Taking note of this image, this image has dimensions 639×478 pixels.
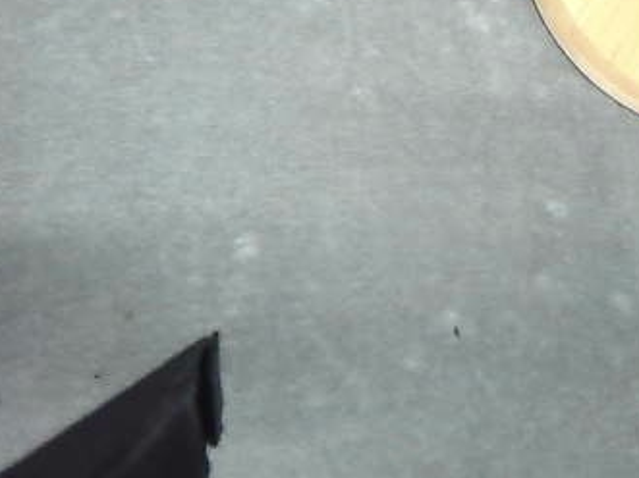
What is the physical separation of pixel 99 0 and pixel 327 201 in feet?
0.362

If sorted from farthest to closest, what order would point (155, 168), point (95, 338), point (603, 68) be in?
point (603, 68)
point (155, 168)
point (95, 338)

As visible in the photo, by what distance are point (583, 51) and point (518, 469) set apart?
17.8cm

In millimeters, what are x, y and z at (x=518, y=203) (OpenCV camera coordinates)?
(78, -14, 340)

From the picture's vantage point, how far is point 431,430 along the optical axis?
302 mm

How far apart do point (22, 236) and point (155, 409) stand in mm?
200

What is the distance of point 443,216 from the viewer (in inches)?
13.00

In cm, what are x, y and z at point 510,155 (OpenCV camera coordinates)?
(7.7, -3.4, 34.7)

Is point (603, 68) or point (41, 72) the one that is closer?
point (41, 72)

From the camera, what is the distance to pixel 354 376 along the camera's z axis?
0.302m

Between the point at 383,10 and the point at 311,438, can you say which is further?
the point at 383,10

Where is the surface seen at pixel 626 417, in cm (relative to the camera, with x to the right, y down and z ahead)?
(11.3, 6.6, 32.0)

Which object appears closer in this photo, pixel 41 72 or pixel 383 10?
pixel 41 72

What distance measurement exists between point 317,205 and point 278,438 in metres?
0.081

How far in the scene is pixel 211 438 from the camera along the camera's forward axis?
12.7 cm

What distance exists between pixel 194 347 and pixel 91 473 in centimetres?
3.6

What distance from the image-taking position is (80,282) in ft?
0.961

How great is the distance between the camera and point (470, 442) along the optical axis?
0.304 m

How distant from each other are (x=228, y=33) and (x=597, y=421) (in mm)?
199

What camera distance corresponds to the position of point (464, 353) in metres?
0.314

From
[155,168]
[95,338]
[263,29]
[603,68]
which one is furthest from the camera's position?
[603,68]

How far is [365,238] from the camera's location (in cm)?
32.0

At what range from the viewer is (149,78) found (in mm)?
322
